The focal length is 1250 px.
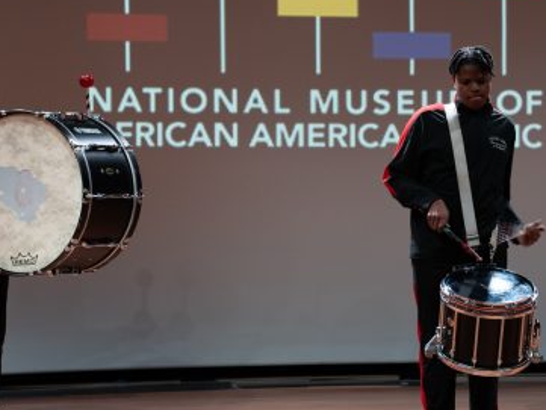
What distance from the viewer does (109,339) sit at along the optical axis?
268 inches

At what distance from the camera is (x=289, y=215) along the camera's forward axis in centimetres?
684

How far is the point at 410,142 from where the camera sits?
439 cm

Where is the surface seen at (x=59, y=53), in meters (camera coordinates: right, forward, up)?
(-1.11, 6.61, 0.79)

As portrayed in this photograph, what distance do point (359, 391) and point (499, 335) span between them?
107 inches

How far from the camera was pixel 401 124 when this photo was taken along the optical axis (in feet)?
22.3

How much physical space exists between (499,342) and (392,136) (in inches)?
115

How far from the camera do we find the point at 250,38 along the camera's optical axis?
6719 mm

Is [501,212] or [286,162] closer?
[501,212]

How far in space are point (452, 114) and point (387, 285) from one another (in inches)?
104

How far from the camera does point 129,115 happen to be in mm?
6660

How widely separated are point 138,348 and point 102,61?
1.54 metres

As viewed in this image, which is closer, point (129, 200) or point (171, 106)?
point (129, 200)

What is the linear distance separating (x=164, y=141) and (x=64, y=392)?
1408 mm

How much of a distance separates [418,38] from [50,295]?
240 centimetres

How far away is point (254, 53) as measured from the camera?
22.1 ft

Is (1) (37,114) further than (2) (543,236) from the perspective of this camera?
No

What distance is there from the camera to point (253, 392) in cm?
661

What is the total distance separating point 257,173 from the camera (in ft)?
22.3

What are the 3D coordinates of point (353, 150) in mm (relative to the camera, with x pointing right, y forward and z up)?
(438, 6828, 297)

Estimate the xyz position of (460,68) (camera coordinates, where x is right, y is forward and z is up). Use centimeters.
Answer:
(65, 431, 47)
